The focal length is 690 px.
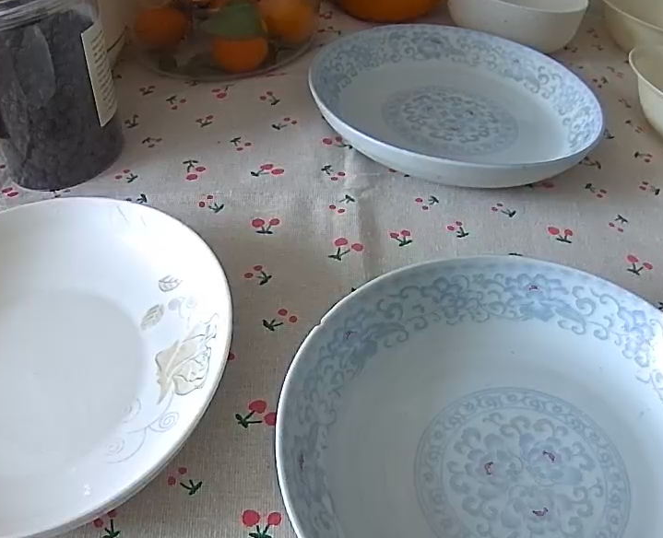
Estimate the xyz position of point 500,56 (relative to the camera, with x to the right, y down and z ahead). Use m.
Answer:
(0.115, -0.150, 0.452)

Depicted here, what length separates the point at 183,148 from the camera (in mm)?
389

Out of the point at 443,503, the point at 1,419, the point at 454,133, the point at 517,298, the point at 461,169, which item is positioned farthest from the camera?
the point at 454,133

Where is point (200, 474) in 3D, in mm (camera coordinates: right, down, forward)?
(-48, 74, 238)

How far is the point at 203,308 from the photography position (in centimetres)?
27.3

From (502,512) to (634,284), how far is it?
0.514ft

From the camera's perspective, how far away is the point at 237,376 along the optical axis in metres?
0.27

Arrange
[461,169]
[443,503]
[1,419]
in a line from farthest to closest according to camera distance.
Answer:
1. [461,169]
2. [1,419]
3. [443,503]

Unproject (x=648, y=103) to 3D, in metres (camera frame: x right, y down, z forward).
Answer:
(0.206, -0.116, 0.412)

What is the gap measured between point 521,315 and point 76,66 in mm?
251

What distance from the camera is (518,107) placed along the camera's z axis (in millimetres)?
426

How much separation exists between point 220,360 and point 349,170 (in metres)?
0.17

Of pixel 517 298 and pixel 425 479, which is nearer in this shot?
pixel 425 479

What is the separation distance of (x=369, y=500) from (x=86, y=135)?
0.25 metres

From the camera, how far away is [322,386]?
0.24 metres

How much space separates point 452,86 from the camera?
17.29 inches

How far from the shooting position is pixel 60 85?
0.33 metres

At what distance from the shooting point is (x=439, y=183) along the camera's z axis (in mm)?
370

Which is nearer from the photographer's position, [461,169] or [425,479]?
[425,479]

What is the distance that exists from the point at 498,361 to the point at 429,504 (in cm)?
7.1

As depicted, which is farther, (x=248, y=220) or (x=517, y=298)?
(x=248, y=220)

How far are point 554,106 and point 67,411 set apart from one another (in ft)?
1.12

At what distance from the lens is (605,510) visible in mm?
222
